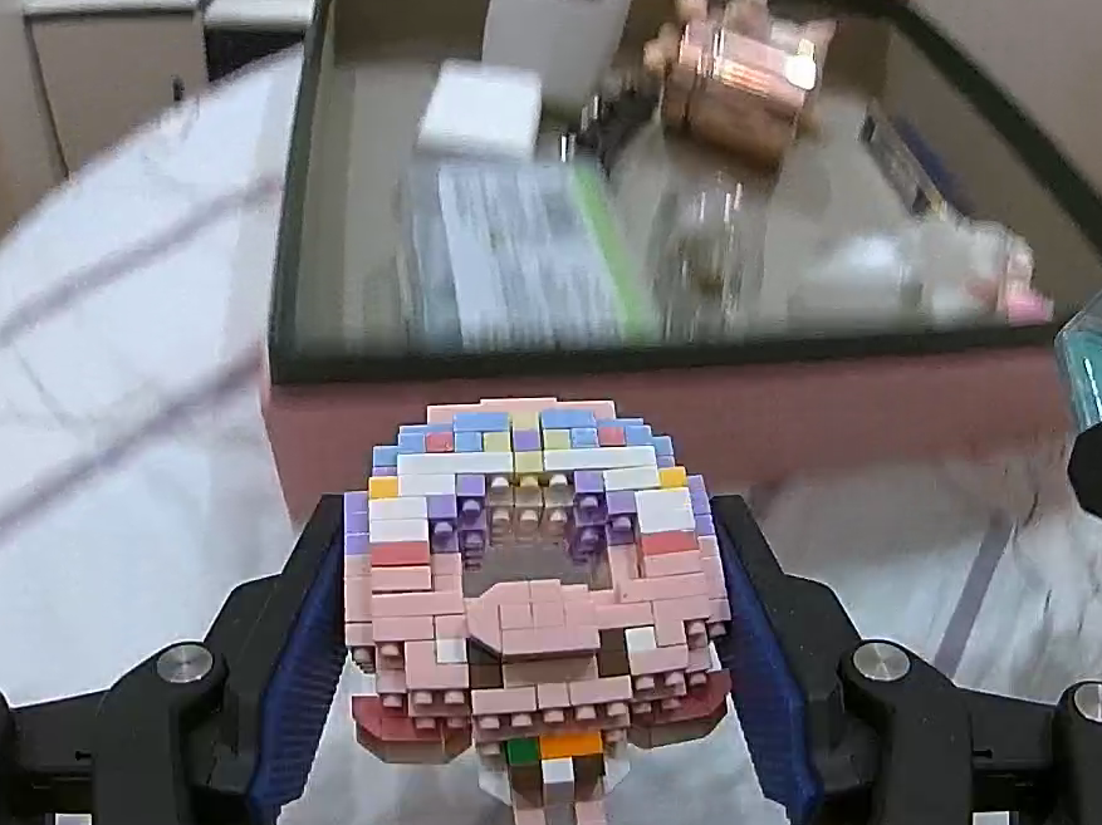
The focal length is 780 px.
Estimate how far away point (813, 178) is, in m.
0.299
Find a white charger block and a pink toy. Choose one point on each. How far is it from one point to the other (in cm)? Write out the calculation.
White charger block: at (483, 108), depth ≈ 25.9 cm
Pink toy: at (469, 539), depth ≈ 10.1 cm
Gap in the image plane ≈ 10.0 cm
Depth gap = 25.9 - 10.1 = 15.8 cm
Straight-line distance = √(gap in the image plane² + depth gap²) = √(10.0² + 15.8²) = 18.7 cm
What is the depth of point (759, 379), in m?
0.161
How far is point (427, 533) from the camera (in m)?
0.096
